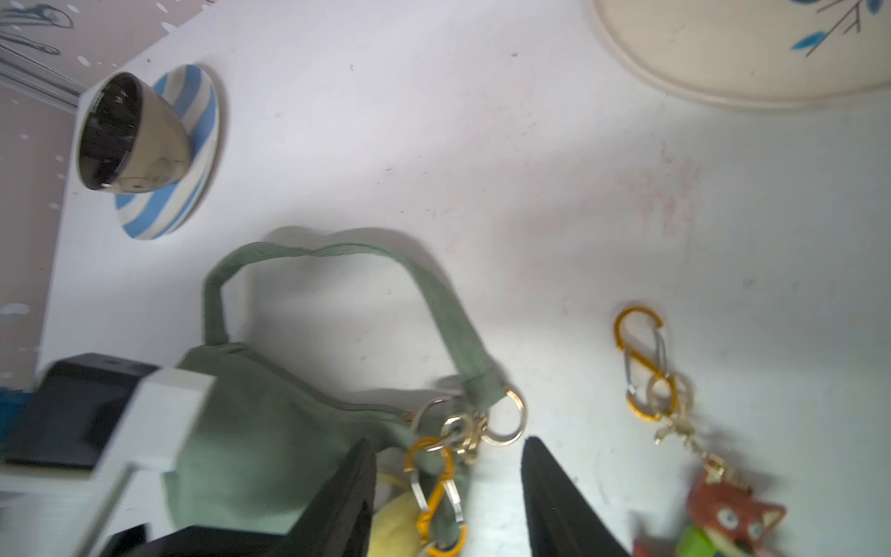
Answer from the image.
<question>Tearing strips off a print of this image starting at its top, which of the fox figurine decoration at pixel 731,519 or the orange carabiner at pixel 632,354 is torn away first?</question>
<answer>the orange carabiner</answer>
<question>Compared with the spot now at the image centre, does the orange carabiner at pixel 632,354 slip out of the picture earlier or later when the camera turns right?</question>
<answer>later</answer>
